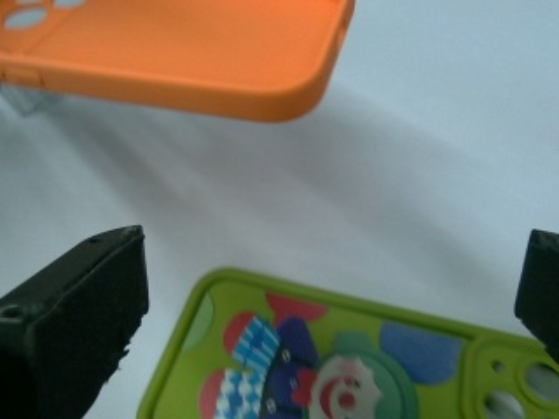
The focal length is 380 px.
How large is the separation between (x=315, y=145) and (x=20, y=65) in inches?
5.55

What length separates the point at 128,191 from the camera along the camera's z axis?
21.9 cm

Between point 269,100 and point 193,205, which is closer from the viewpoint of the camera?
point 269,100

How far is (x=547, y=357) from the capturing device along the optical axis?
131mm

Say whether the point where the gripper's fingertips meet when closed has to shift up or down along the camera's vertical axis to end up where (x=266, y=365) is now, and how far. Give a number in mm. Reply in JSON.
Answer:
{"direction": "down", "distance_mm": 53}

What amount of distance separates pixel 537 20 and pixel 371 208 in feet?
0.649

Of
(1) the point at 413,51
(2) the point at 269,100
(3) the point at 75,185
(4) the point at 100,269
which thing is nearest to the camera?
(4) the point at 100,269

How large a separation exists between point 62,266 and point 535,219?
0.190 metres

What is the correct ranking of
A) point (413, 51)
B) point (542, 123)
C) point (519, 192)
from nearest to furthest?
point (519, 192)
point (542, 123)
point (413, 51)

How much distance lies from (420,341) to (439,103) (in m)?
0.145

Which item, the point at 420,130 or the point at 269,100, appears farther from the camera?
the point at 420,130

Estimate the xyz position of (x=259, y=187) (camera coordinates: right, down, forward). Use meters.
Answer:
(-0.011, -0.012, 0.207)

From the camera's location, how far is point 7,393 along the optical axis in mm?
54

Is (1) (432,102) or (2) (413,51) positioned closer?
(1) (432,102)

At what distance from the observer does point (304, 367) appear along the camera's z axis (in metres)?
0.142

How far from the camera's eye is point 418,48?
0.254m

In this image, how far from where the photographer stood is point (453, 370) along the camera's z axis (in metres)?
0.134

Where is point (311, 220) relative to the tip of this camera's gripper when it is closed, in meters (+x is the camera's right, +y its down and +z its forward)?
(0.003, -0.001, 0.078)

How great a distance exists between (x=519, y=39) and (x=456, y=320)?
0.672 ft

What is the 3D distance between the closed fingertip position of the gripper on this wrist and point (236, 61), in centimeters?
6.8

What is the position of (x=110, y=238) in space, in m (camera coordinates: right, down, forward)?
(-0.034, 0.006, 0.077)

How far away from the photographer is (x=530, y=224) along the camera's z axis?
172 millimetres

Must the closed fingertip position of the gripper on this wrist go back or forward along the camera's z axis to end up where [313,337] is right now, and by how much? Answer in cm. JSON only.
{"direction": "forward", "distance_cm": 3.6}

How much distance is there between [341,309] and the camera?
0.152m

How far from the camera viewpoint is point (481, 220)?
0.176 m

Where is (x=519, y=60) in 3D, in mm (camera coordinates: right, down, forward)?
(153, -95, 235)
